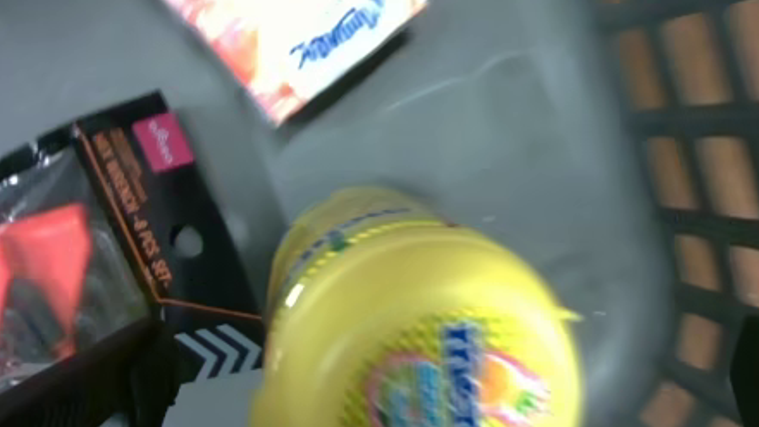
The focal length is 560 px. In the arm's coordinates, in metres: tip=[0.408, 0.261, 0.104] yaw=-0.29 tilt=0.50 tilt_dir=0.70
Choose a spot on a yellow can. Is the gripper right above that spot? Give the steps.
Yellow can: pixel (422, 365)
Where the gripper would land: (449, 347)
Gap right in the image ~ -0.006 m
Gap up in the image ~ 0.000 m
Image right, in the arm's axes = (cos(yaw), sin(yaw)) = (cos(-0.29), sin(-0.29)) = (0.958, -0.286)
Image up, in the arm's axes = (-sin(yaw), cos(yaw)) = (0.286, 0.958)
Move = gap right * image right + gap up * image up = -0.006 * (0.958, -0.286) + 0.000 * (0.286, 0.958) = (-0.006, 0.002) m
New position = tip + move = (0.408, 0.261) + (-0.006, 0.002) = (0.402, 0.263) m
Length of the move = sqrt((-0.006)**2 + 0.002**2) = 0.006 m
Lined up (within 0.02 m)? 0.006 < 0.02, so yes
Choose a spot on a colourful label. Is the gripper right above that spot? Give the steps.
Colourful label: pixel (448, 395)
Where the gripper would land: (449, 347)
Gap right in the image ~ -0.003 m
Gap up in the image ~ -0.005 m
Image right, in the arm's axes = (cos(yaw), sin(yaw)) = (cos(-0.29), sin(-0.29)) = (0.958, -0.286)
Image up, in the arm's axes = (-sin(yaw), cos(yaw)) = (0.286, 0.958)
Move = gap right * image right + gap up * image up = -0.003 * (0.958, -0.286) + (-0.005) * (0.286, 0.958) = (-0.004, -0.004) m
New position = tip + move = (0.408, 0.261) + (-0.004, -0.004) = (0.404, 0.257) m
Length of the move = sqrt((-0.004)**2 + (-0.004)**2) = 0.006 m
Lined up (within 0.02 m)? 0.006 < 0.02, so yes
